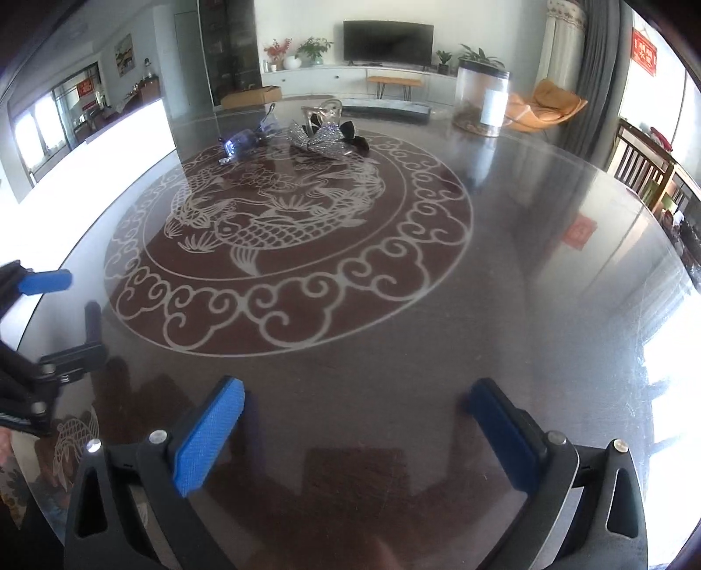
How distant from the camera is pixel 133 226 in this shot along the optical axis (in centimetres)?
20.1

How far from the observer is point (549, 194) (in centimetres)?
22.8

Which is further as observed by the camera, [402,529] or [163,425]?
[163,425]

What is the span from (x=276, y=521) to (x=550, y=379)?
14.9 cm

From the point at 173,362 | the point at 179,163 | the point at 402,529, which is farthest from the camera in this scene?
the point at 179,163

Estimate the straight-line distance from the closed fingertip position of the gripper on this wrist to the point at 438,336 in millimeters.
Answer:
45

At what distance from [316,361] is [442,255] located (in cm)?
10.2

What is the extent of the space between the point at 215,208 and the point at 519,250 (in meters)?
0.249

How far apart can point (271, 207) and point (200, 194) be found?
95mm

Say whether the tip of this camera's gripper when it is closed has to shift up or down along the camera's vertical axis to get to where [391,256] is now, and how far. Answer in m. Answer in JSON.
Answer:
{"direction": "up", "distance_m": 0.063}

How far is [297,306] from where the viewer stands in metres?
0.142

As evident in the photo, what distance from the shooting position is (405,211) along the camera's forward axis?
192 millimetres

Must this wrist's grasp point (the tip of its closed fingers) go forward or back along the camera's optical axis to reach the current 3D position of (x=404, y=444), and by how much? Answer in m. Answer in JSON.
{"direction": "back", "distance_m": 0.028}

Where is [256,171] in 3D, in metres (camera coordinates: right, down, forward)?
(-0.100, -0.131, 0.239)

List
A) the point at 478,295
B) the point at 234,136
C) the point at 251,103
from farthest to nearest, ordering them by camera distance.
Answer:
1. the point at 251,103
2. the point at 234,136
3. the point at 478,295

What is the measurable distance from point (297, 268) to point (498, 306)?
12.1 cm

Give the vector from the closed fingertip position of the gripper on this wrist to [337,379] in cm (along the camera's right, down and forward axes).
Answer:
(-0.9, -0.1, -1.0)

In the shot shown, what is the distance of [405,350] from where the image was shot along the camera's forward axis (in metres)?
0.127

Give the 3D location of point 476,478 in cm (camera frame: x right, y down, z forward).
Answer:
(5.2, 7.6, 8.9)

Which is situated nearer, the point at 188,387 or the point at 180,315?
the point at 188,387

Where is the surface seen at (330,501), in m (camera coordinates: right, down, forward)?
(-0.010, 0.081, 0.087)

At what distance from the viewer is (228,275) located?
0.513 ft

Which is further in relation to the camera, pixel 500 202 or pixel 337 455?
pixel 500 202

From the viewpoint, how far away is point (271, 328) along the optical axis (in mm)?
134

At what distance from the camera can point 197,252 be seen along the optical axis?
0.557 ft

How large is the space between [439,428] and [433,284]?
0.080 m

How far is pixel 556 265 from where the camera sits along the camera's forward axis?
162mm
